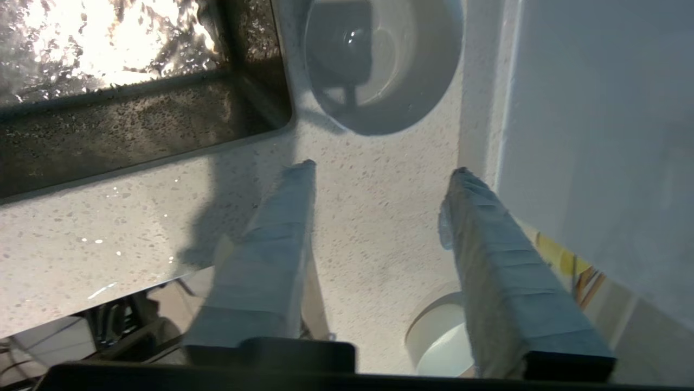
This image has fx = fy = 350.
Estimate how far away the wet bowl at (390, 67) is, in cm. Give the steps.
True size ~ 12.2 cm
Edge pixels: (306, 67), (455, 67)
Size in the image = 455 - 306 = 149 px
Depth = focal length * true size / size in the image = 350 * 12.2 / 149 = 28.7 cm
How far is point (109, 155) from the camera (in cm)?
28.1
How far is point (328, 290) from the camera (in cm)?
38.0
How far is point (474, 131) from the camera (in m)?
0.354
